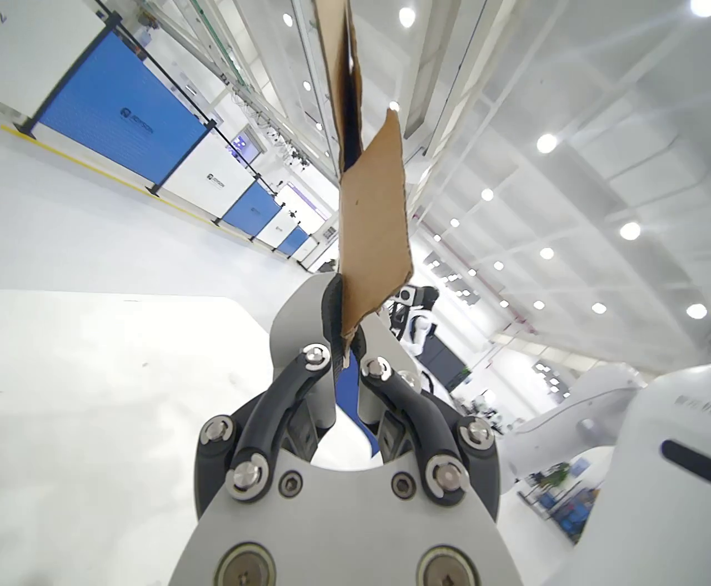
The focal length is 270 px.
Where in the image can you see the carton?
(371, 233)

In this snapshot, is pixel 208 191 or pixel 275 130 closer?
pixel 208 191

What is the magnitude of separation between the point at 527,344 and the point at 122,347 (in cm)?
786.0

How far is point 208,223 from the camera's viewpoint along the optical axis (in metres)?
4.107

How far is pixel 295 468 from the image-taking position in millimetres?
63

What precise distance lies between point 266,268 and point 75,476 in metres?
4.740

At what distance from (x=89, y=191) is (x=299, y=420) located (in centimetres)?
293.9

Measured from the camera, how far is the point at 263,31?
173.30 inches

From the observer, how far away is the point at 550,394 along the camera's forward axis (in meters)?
6.200

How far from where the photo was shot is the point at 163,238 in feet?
8.079

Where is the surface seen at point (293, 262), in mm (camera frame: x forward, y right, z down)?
(6966, -1373, -972)

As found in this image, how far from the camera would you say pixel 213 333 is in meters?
0.576

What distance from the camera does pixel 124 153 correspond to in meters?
2.428

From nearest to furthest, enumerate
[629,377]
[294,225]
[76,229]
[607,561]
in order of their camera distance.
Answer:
1. [607,561]
2. [629,377]
3. [76,229]
4. [294,225]

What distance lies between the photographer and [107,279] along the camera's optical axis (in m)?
1.463

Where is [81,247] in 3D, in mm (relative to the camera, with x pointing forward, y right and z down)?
(1479, -1563, -309)

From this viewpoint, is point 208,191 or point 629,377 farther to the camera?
point 208,191

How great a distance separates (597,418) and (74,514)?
71.3cm
